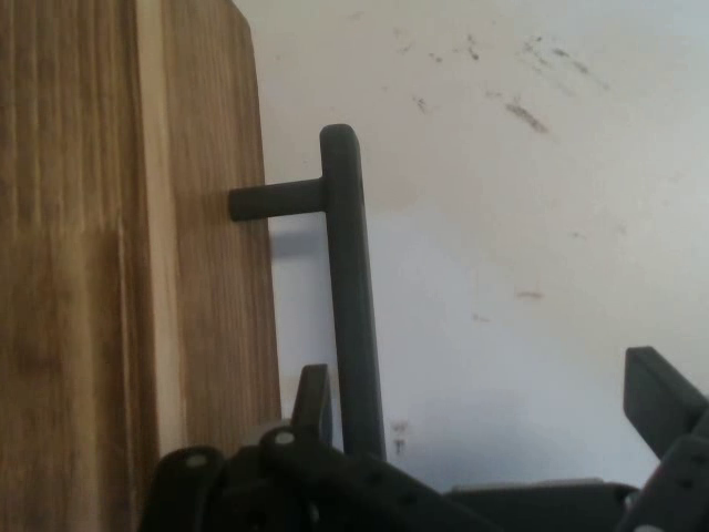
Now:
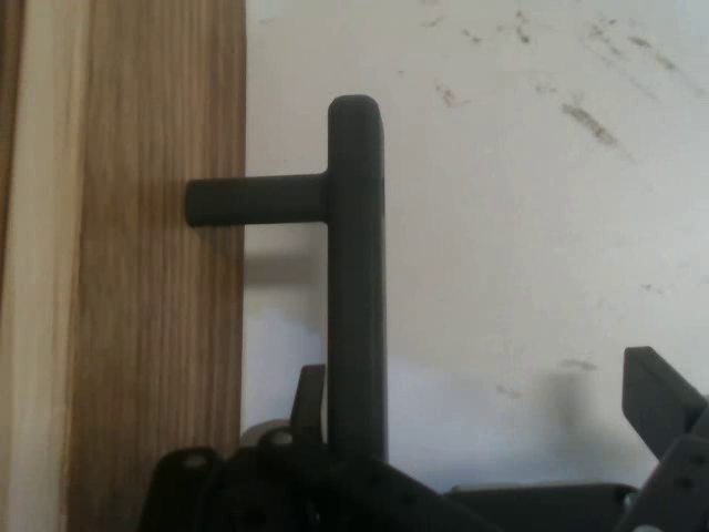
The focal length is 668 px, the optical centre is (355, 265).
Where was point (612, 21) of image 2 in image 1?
[539, 38]
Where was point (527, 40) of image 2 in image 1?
[477, 57]
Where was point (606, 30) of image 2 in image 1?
[535, 46]
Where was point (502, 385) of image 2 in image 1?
[472, 321]
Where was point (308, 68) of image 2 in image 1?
[310, 90]
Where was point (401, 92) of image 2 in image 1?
[383, 104]
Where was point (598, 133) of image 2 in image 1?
[534, 124]
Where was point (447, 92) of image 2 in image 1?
[420, 101]
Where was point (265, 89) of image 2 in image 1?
[278, 109]
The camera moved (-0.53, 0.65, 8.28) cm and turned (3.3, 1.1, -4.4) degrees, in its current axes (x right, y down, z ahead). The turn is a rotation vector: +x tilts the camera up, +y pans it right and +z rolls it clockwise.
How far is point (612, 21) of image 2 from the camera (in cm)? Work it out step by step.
Match in image 1: (539, 38)
Lens distortion: small
Without the rotation = (539, 38) rotated by (-3.3, -1.1, 4.4) degrees = (537, 95)
Parallax in x = 537 − 612 = -75 px
Pixels from centre = 537 − 355 = 182 px
Depth = (focal length × move right − pixels from centre × move ahead) / parallax = (668 × (-0.53) − 182 × 8.28) / (-75) = (-354.04 − 1506.96) / (-75) = -1861 / (-75) = 24.8 cm
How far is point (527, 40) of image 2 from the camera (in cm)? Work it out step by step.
Match in image 1: (477, 57)
Lens distortion: small
Without the rotation = (477, 57) rotated by (-3.3, -1.1, 4.4) degrees = (476, 108)
Parallax in y = 108 − 40 = 68 px
Pixels from centre = 108 − 265 = -157 px
Depth = (focal length × move down − pixels from centre × move ahead) / parallax = (668 × 0.65 − (-157) × 8.28) / 68 = (434.2 − (-1299.96)) / 68 = 1734.16 / 68 = 25.5 cm
